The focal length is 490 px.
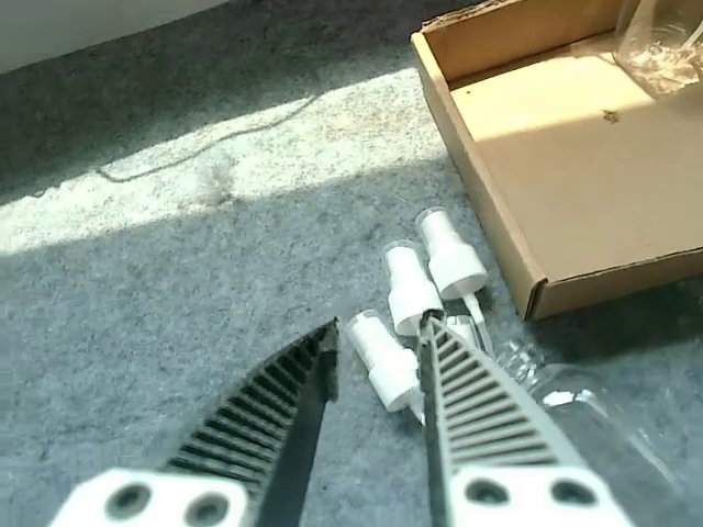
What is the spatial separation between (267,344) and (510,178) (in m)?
0.145

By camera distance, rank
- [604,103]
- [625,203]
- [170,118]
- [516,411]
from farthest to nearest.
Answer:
1. [170,118]
2. [604,103]
3. [625,203]
4. [516,411]

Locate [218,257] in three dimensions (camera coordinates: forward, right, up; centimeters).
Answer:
(26.7, -7.2, 0.3)

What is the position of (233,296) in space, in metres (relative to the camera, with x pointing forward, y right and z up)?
(0.254, -0.060, -0.017)

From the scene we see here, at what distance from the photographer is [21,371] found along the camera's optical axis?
0.859ft

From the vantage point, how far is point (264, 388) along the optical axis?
0.356 feet

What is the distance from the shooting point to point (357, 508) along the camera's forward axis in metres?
0.199

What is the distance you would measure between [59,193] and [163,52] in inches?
4.88

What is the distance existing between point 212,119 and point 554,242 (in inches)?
8.50

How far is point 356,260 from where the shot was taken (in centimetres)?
24.8

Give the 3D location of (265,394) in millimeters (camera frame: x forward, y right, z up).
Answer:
(105, -18, -28)

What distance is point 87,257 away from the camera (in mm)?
286

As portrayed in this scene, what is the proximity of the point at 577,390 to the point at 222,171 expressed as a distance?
21.8 centimetres

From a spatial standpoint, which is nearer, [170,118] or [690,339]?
[690,339]

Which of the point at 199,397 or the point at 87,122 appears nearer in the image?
the point at 199,397

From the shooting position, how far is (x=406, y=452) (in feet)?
0.669

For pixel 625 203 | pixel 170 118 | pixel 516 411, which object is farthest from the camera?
pixel 170 118

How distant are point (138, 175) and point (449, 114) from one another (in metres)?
0.194

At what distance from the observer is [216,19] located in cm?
35.7

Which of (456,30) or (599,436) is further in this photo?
(456,30)

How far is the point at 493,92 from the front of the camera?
0.897ft

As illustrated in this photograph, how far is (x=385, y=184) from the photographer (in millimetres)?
264

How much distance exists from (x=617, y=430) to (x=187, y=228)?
0.754 ft
